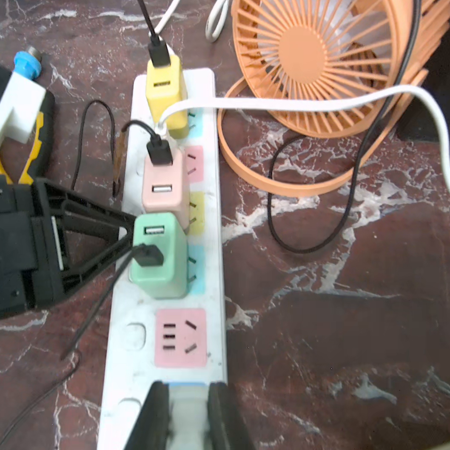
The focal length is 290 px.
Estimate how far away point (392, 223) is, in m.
0.229
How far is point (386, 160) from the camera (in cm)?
24.9
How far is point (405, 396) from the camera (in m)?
0.186
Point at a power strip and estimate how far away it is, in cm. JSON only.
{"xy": [190, 317], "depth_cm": 19.1}
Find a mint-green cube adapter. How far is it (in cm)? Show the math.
Pixel: (158, 230)
Endpoints: (158, 213), (158, 298)
Apparent span = 298 - 213 = 85 px
Actual span ≈ 4.9 cm
Depth = focal length · actual span / apparent span = 290 · 4.9 / 85 = 16.7 cm
